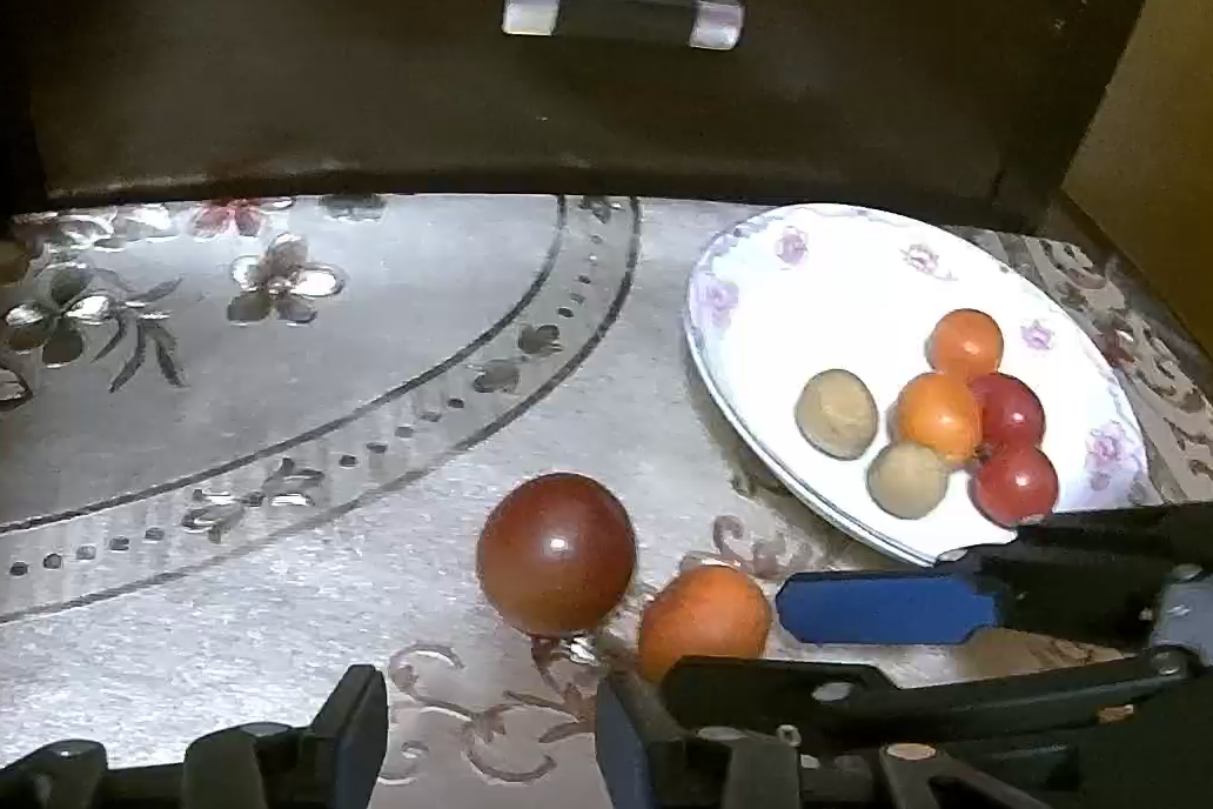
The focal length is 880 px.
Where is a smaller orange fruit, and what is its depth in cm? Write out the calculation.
Location: (702, 621)
Endpoints: (637, 633), (768, 602)
Size in pixels = sqrt((768 - 637)^2 + (633 - 602)^2) = 135 px
Actual size ≈ 3.4 cm
Distance = focal length * actual size / size in pixels = 880 * 3.4 / 135 = 22.2 cm
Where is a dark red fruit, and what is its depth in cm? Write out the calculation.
Location: (556, 550)
Endpoints: (499, 614), (616, 497)
Size in pixels = sqrt((616 - 499)^2 + (614 - 497)^2) = 165 px
Actual size ≈ 4.1 cm
Distance = focal length * actual size / size in pixels = 880 * 4.1 / 165 = 21.9 cm
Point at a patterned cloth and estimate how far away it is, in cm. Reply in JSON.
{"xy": [249, 493], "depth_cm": 24.7}
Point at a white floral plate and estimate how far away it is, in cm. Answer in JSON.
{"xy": [731, 305], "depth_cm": 29.7}
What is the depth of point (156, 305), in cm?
29.2
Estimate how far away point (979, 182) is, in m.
0.372
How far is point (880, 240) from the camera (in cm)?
32.3
